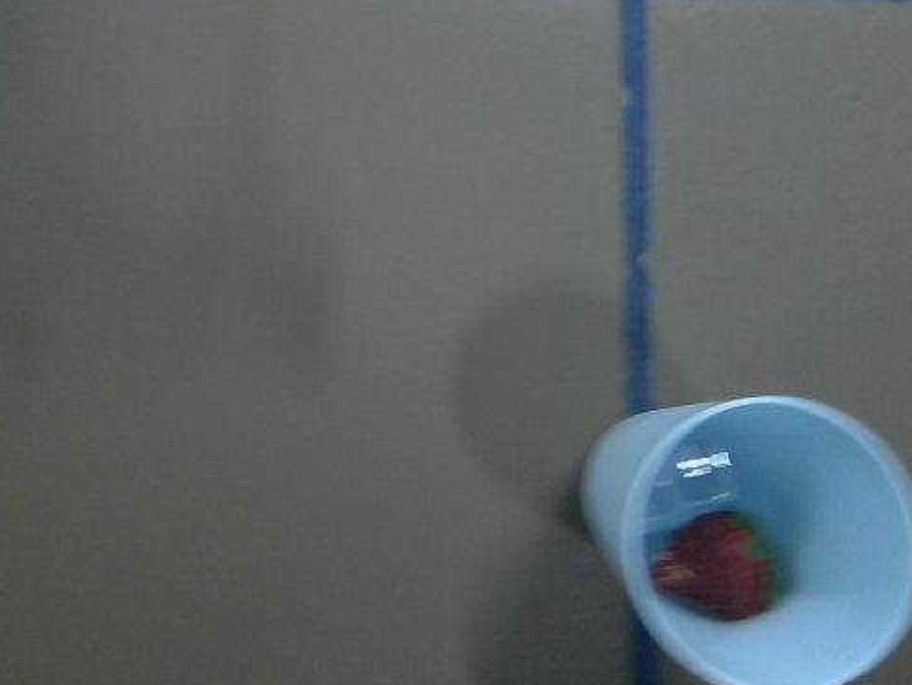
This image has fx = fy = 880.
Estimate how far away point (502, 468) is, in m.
0.310
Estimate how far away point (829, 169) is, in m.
0.317
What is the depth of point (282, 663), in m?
0.306
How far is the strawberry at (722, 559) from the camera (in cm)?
30.5
